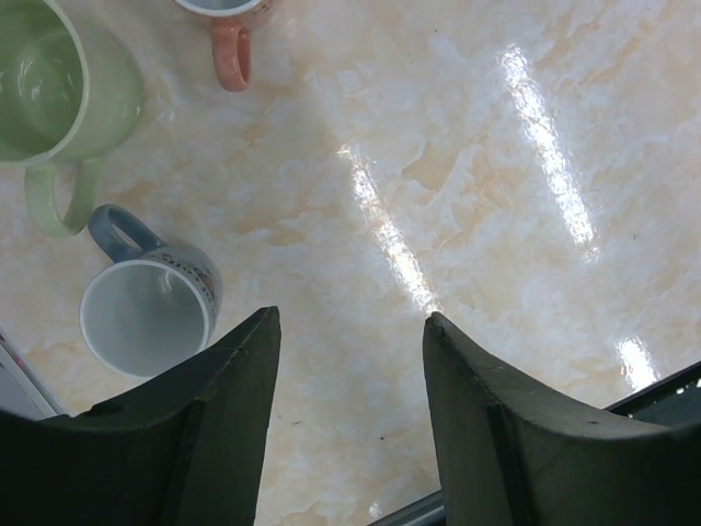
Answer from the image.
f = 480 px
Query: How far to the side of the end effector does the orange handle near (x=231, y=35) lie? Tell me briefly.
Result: It comes to 0.06 m to the left.
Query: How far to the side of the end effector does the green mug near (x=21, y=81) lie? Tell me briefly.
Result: It comes to 0.21 m to the left.
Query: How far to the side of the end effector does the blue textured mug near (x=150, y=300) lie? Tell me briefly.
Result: It comes to 0.13 m to the left.
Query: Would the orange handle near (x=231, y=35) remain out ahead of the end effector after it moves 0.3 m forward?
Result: No.
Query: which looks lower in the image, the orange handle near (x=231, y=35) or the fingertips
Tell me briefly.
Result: The fingertips are lower in the image.
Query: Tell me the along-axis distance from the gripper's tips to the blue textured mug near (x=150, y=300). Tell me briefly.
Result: 0.09 m.
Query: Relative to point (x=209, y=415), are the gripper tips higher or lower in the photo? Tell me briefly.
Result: The gripper tips are higher in the photo.
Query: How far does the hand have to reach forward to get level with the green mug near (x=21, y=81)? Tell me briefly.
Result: Around 0.20 m forward.
